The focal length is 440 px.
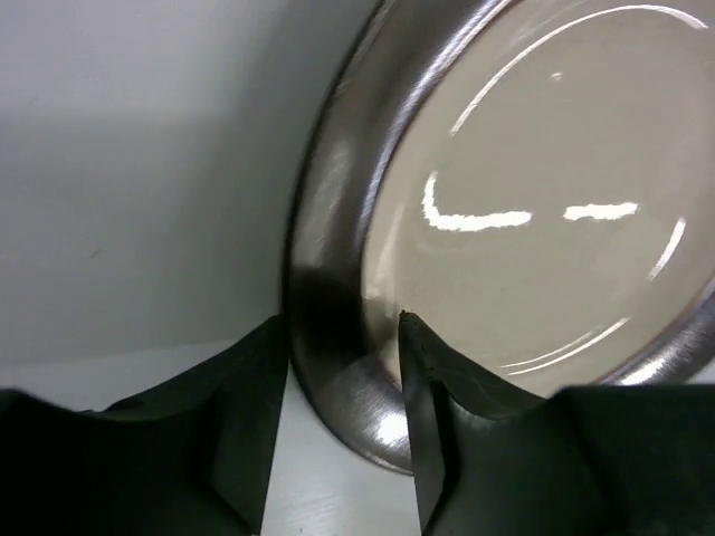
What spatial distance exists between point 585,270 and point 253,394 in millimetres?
140

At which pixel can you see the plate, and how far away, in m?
(536, 212), 0.147 m

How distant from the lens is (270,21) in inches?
3.91

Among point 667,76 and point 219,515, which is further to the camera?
point 667,76

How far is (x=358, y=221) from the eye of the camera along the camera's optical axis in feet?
0.38

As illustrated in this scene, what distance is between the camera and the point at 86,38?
0.299 ft

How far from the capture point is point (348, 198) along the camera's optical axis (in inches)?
4.41

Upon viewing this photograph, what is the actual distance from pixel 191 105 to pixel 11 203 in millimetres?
48

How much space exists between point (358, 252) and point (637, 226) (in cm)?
12.1

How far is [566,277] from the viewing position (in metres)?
0.17

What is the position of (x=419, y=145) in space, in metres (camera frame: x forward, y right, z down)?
(0.120, 0.016, -0.034)

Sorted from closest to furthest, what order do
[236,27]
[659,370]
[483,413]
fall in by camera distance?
[483,413], [236,27], [659,370]

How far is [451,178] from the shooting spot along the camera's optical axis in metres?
0.13

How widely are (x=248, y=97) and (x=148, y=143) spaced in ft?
0.09

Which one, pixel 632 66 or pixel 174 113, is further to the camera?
pixel 632 66

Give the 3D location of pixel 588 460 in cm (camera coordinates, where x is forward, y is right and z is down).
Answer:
(3.2, 1.7, 1.4)

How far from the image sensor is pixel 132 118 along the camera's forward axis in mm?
101

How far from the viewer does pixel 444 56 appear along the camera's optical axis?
103 mm
